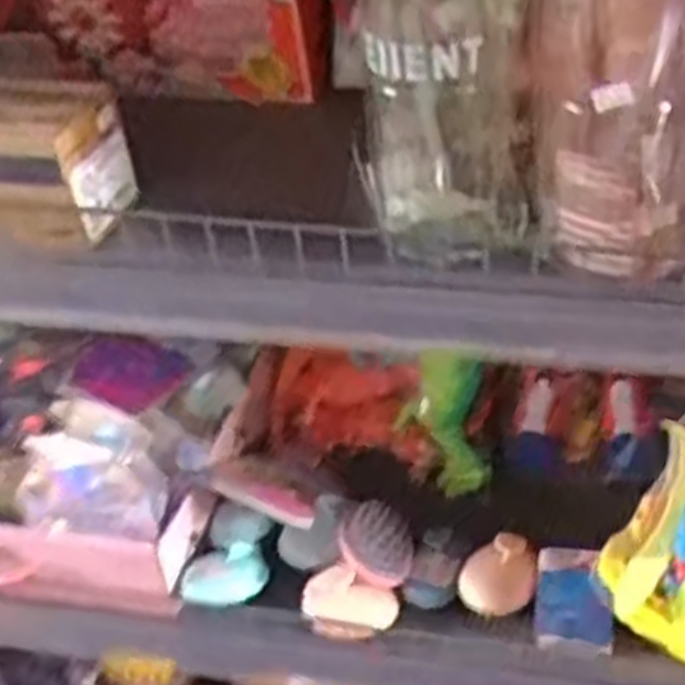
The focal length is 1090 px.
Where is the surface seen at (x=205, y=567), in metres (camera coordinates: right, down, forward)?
(-0.128, 0.211, 1.020)

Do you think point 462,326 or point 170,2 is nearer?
point 462,326

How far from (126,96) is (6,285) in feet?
0.893

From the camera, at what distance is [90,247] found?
2.486ft

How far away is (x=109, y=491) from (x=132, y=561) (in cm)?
7.9

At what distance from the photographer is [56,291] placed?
0.803 m

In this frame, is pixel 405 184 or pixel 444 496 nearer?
pixel 405 184

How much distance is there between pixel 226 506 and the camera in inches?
40.62

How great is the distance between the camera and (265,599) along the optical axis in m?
1.001

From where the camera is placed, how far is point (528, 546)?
992 mm

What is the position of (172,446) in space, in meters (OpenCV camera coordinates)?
(-0.161, 0.099, 1.043)

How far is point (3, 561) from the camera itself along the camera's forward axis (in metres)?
1.082

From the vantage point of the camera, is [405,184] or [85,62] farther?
[85,62]

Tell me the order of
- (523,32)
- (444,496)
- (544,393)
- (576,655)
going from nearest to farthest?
(523,32), (576,655), (544,393), (444,496)

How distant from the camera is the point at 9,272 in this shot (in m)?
0.808

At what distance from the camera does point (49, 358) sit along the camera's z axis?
3.521 feet

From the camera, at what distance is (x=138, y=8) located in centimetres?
95.5

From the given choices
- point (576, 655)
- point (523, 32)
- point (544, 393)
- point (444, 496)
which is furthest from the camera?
point (444, 496)

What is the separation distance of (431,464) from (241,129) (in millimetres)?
386

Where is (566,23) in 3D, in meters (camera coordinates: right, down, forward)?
(0.132, -0.187, 0.653)

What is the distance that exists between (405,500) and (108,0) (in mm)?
579

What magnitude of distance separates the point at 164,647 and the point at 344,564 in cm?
22.1

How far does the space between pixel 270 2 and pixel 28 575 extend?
1.880 feet
